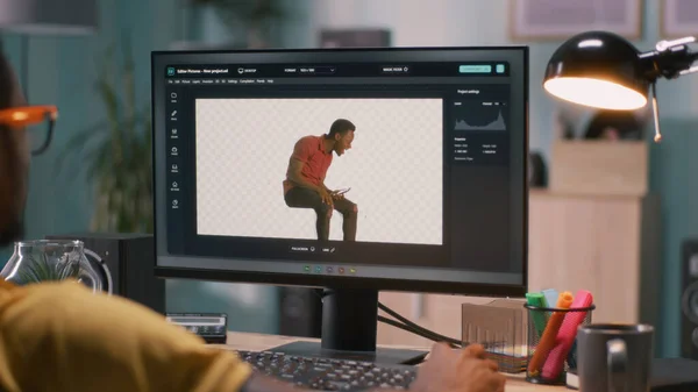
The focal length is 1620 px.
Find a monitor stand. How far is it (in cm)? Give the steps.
Location: (350, 330)
Edge pixels: (271, 349), (426, 351)
Size in the image = sqrt((426 - 271)**2 + (351 - 349)**2) = 155 px
Physical size ~ 22.0 cm
Depth = focal length * physical size / size in the image = 1620 * 22.0 / 155 = 229.9 cm
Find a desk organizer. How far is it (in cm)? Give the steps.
Location: (553, 341)
Edge pixels: (540, 383), (564, 308)
Size in the image = sqrt((564 - 540)**2 + (383 - 308)**2) = 79 px
Physical size ~ 10.4 cm
Depth = focal length * physical size / size in the image = 1620 * 10.4 / 79 = 213.3 cm
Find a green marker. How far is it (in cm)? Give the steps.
Location: (538, 314)
Edge pixels: (534, 293), (542, 335)
Size in the image = sqrt((542 - 534)**2 + (335 - 293)**2) = 43 px
Physical size ~ 5.7 cm
Depth = focal length * physical size / size in the image = 1620 * 5.7 / 43 = 214.7 cm
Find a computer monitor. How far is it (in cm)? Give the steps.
Location: (358, 148)
Edge pixels: (156, 165), (526, 186)
Size in the image = sqrt((526 - 156)**2 + (186 - 165)**2) = 371 px
Physical size ~ 51.6 cm
Depth = focal length * physical size / size in the image = 1620 * 51.6 / 371 = 225.3 cm
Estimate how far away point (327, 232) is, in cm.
226.3
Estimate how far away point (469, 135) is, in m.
2.19
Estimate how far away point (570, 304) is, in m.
2.14
